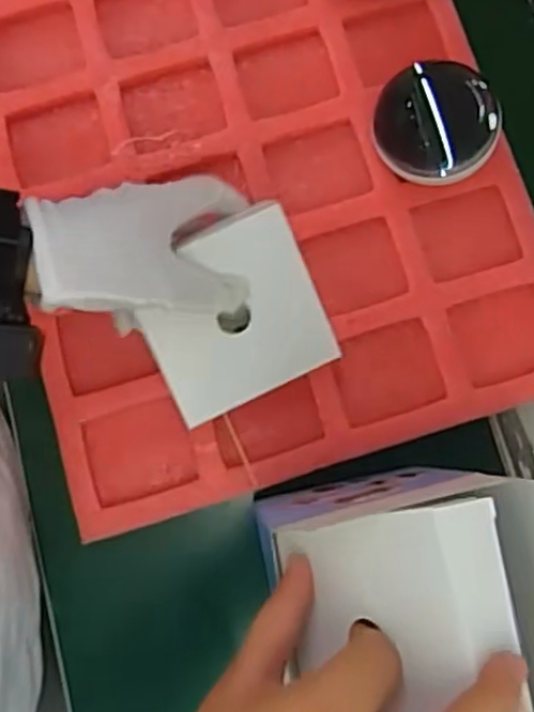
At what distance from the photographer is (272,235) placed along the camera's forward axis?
0.424 meters

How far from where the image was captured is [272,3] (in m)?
0.488

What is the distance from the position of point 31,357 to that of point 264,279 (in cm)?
13.5

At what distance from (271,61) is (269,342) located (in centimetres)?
20.8

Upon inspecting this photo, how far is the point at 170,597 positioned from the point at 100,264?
1.256 ft

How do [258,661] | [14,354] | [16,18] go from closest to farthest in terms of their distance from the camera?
1. [258,661]
2. [14,354]
3. [16,18]

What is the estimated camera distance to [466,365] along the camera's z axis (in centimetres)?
48.7

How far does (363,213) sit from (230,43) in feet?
0.485

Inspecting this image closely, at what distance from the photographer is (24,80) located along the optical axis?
0.483 meters

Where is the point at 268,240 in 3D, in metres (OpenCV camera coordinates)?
(0.000, -0.068, 0.425)

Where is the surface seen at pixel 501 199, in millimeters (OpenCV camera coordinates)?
(156, -107, 495)

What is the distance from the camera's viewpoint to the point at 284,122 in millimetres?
488

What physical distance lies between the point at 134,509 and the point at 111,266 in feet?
0.540

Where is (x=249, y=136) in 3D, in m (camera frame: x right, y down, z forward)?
(-0.012, -0.149, 0.485)

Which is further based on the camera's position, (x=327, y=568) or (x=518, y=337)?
(x=518, y=337)

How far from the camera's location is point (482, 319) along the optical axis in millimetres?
490

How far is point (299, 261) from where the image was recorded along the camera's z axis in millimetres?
433

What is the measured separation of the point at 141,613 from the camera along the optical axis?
2.221ft

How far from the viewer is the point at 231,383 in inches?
17.59

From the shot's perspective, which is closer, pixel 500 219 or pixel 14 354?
pixel 14 354

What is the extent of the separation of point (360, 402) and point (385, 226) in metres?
0.115

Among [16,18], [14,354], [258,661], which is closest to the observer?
[258,661]
